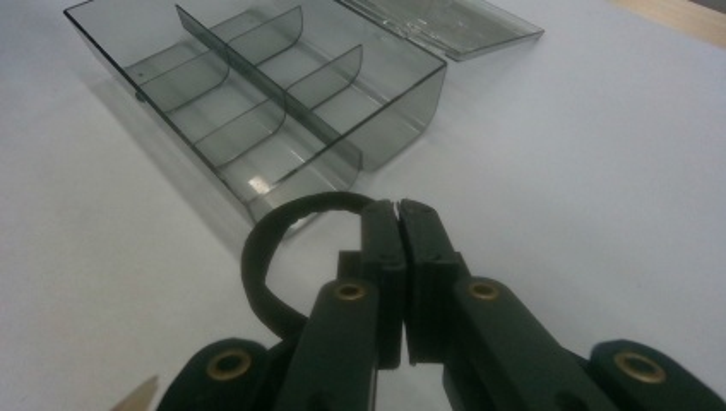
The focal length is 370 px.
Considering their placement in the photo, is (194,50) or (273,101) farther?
(194,50)

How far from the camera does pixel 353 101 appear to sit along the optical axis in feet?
0.766

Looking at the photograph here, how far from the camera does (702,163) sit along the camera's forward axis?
213mm

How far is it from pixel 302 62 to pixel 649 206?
225 mm

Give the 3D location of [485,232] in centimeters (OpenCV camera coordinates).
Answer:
(6.2, 1.4, 18.8)

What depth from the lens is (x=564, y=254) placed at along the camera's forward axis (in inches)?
7.16

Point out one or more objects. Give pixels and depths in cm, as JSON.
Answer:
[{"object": "box", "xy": [257, 103], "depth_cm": 22.9}]

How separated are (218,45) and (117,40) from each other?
2.51 inches

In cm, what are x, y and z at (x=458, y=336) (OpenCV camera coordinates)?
(1.8, 2.4, 6.9)

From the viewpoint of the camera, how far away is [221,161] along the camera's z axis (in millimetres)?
207

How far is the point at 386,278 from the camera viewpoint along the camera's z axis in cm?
7.5

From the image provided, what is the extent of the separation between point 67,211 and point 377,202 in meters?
0.179

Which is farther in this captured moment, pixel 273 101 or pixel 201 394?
pixel 273 101

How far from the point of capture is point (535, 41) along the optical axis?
27.1cm

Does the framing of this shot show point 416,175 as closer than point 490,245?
No

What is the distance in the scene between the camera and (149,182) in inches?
7.97

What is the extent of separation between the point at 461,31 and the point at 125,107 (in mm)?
235

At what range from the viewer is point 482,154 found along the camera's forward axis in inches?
8.44
